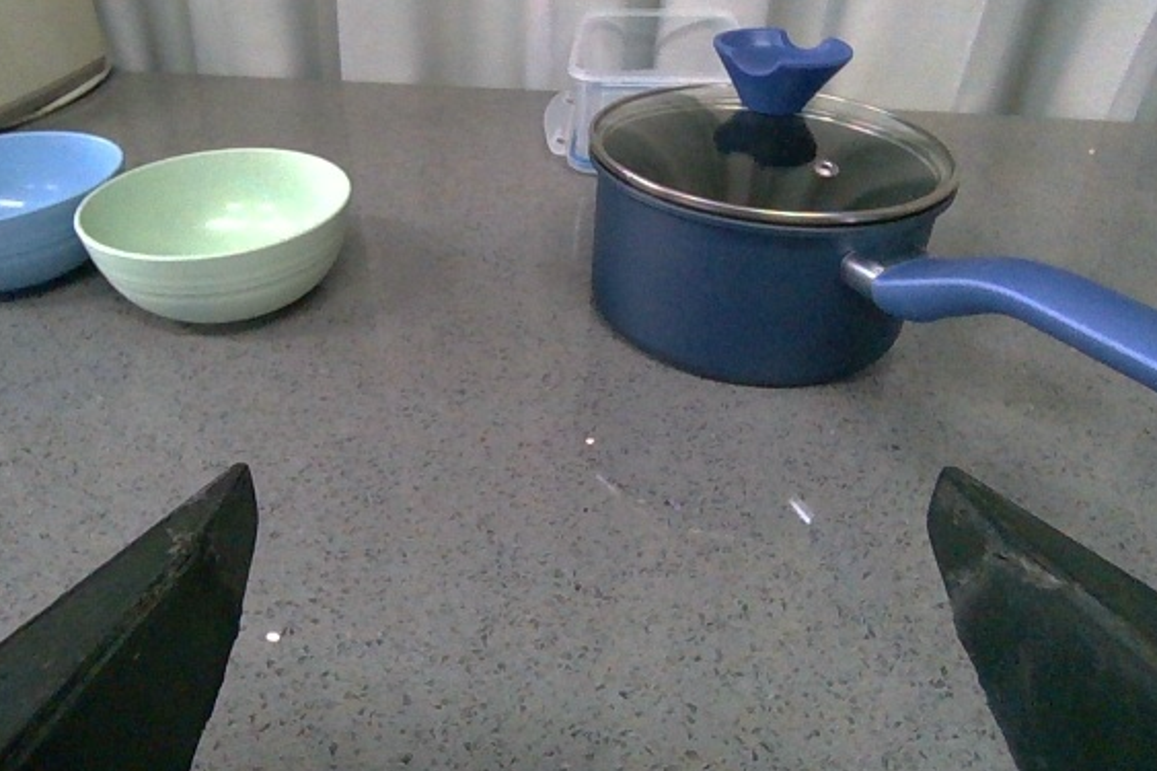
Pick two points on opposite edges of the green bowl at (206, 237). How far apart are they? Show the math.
Real size ≈ 12.7 cm
Opposite edges: (79, 235), (344, 235)
Apparent size = 344 - 79 = 265 px
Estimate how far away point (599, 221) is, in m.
0.41
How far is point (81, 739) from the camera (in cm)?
6.6
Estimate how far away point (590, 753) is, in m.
0.23
